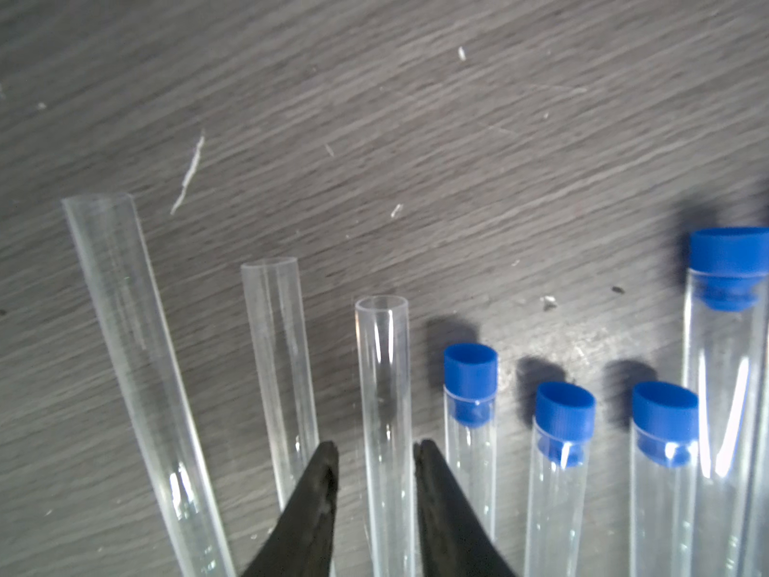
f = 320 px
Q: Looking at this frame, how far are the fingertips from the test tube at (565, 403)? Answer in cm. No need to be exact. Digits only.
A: 6
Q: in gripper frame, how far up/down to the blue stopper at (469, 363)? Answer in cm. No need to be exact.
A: up 3
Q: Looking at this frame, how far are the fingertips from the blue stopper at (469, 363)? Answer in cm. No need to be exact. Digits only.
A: 4
